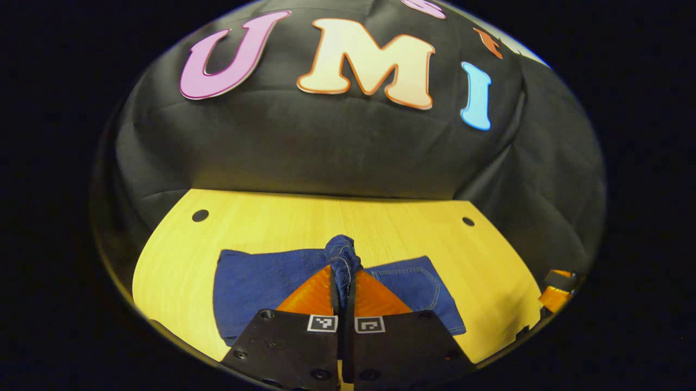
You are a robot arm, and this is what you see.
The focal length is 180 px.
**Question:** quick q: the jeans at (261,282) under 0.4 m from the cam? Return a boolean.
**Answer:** True

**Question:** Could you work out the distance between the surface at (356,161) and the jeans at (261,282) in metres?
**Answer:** 0.370 m

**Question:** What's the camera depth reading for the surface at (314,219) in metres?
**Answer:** 0.375 m

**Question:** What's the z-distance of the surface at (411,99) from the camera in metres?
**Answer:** 0.322 m

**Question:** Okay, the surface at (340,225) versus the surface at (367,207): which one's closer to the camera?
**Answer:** The surface at (340,225)

